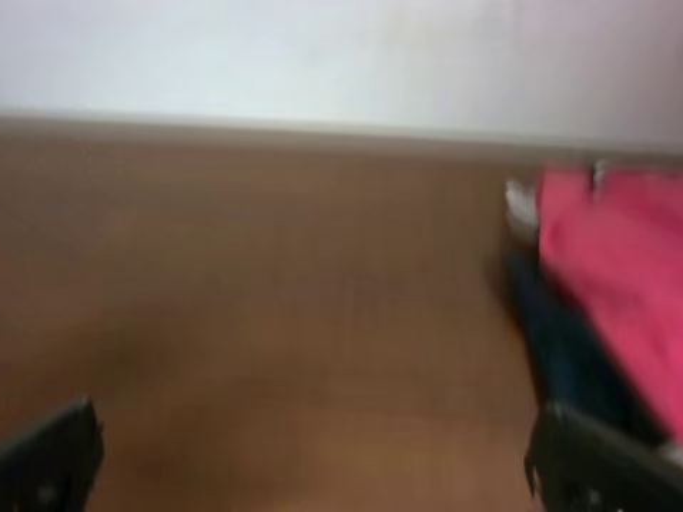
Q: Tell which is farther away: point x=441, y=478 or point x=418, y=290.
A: point x=418, y=290
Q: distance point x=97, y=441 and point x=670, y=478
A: ~0.100 meters
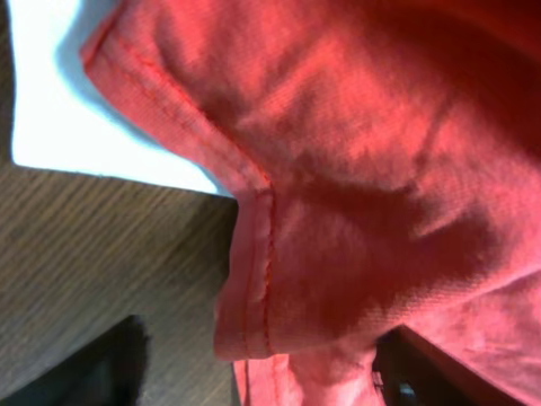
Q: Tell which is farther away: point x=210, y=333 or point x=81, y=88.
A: point x=210, y=333
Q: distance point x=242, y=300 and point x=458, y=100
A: ~0.075 meters
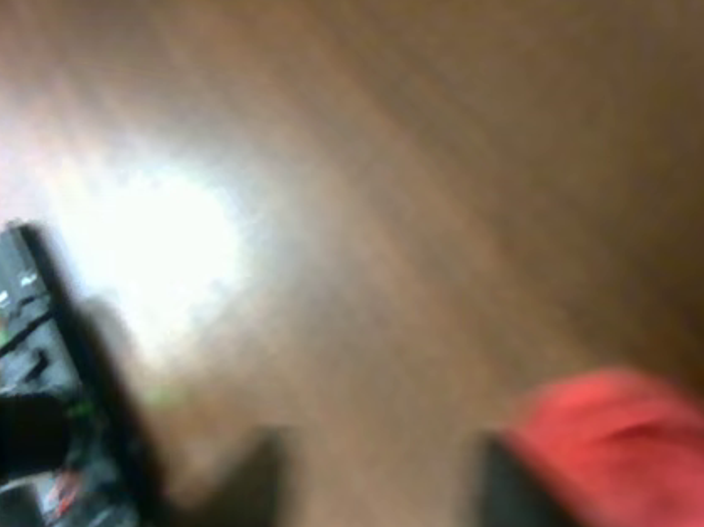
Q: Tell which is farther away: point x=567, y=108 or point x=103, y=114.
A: point x=103, y=114
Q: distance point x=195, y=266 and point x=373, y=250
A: ~0.152 meters
